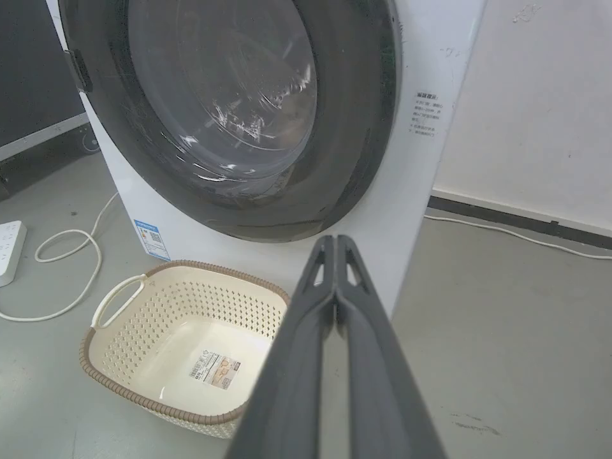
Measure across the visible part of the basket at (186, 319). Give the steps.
Physical size ≈ 25.4 cm
Endpoints: (148, 410), (209, 264)
Apparent size = sqrt((209 - 148)^2 + (410 - 264)^2) = 158 px
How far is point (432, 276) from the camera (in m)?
0.797
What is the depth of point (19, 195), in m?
1.006
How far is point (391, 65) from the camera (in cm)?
28.7
